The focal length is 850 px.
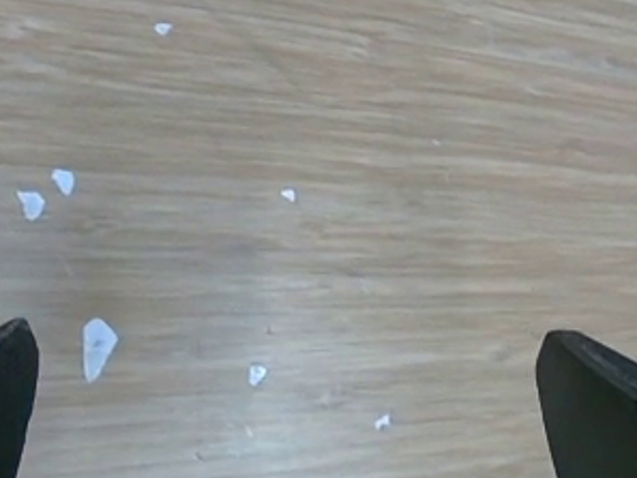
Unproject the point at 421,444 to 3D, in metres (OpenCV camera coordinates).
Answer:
(0.033, 0.066, 0.270)

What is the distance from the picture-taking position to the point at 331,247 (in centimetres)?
25.8

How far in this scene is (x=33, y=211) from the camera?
0.218 meters

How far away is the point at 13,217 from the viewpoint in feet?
0.707

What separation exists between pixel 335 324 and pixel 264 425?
3.7 centimetres

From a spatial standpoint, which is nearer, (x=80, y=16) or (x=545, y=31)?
(x=80, y=16)

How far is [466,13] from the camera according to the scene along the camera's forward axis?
28.6 cm

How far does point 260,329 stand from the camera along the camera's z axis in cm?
24.6

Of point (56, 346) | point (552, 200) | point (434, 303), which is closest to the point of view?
point (56, 346)

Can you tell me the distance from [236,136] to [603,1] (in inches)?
6.31

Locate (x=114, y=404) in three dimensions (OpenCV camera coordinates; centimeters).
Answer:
(-5.5, 4.4, 22.6)

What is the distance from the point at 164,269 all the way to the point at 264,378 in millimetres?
44

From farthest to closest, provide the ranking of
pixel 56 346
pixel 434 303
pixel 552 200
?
pixel 552 200 → pixel 434 303 → pixel 56 346

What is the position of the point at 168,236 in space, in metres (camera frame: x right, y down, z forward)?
(-0.042, -0.001, 0.234)

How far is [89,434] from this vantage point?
222 mm

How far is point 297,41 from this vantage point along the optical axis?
0.255 metres

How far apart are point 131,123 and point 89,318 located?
5.4 cm

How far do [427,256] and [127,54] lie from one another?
113mm

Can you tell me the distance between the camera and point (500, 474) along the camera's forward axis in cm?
28.4

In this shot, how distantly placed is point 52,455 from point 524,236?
0.556 ft

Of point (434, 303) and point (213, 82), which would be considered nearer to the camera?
point (213, 82)

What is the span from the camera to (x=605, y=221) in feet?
1.024

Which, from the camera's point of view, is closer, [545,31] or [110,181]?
[110,181]
